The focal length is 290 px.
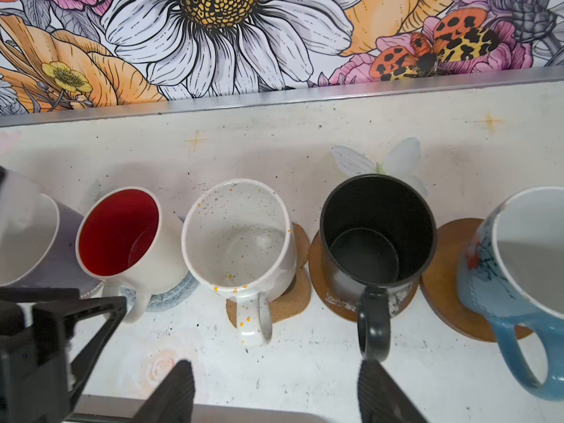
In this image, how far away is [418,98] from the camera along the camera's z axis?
384 millimetres

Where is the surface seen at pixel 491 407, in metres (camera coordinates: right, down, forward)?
(0.175, 0.153, 0.247)

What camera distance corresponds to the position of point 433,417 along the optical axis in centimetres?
24.9

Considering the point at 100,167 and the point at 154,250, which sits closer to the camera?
the point at 154,250

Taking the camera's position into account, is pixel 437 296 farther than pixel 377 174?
Yes

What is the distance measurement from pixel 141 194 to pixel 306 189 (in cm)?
18.3

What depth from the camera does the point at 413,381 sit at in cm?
26.1

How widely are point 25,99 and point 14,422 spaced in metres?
0.54

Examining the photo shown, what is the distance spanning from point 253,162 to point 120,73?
0.829 ft

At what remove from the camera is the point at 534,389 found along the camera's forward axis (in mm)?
182

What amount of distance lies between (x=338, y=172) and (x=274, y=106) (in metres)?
0.14

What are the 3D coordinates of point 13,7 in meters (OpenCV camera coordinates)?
(-0.332, -0.237, 0.350)

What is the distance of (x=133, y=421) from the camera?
67 millimetres

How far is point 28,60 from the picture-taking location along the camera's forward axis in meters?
0.42

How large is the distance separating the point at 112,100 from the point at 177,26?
7.78 inches

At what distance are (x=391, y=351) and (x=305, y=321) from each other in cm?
8.4

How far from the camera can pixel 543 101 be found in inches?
14.02

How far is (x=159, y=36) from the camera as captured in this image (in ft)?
1.24

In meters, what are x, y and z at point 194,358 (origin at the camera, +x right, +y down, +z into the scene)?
(-0.089, 0.139, 0.293)

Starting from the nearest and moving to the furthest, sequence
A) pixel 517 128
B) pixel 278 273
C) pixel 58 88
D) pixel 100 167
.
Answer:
pixel 278 273 → pixel 517 128 → pixel 100 167 → pixel 58 88

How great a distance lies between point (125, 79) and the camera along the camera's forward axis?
441 mm

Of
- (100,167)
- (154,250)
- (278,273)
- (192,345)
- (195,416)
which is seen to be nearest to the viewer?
(278,273)

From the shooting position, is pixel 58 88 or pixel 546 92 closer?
pixel 546 92
